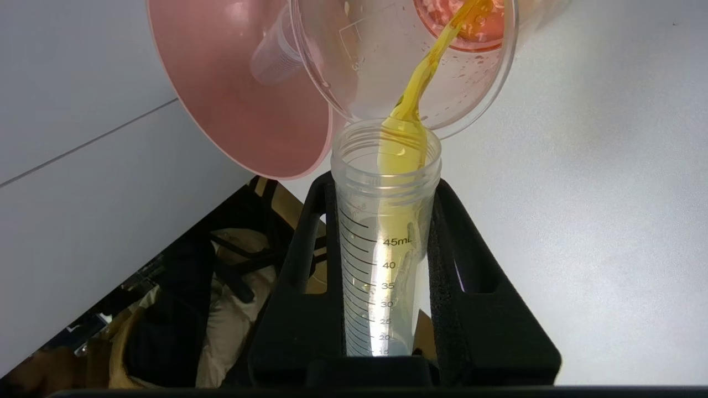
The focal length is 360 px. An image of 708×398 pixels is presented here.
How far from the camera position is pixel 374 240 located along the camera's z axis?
112 mm

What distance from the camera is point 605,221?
0.222 metres

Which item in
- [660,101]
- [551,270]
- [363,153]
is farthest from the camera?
[551,270]

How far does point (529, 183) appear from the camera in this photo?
23.7 centimetres

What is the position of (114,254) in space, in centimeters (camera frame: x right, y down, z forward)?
(-36.8, 9.1, 55.1)

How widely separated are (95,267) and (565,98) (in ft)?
2.044

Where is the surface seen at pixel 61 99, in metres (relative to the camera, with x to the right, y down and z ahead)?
(-0.241, -0.081, 0.295)

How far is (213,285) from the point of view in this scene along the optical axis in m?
0.923

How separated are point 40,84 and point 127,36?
0.077m

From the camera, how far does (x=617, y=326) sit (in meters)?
0.262

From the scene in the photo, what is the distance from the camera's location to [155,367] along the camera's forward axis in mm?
793

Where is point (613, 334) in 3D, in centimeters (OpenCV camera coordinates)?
(20.0, 10.5, 26.8)

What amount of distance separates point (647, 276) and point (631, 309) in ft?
0.115

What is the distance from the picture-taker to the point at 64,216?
15.66 inches

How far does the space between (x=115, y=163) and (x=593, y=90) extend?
1.499ft

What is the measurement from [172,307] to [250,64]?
0.750 m

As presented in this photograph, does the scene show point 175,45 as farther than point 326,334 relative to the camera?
Yes

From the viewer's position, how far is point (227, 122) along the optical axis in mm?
280

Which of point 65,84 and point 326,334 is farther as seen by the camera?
point 65,84

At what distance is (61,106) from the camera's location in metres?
0.300

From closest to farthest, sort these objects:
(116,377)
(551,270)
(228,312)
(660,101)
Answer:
(660,101) → (551,270) → (116,377) → (228,312)

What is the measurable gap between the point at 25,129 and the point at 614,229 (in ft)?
1.451
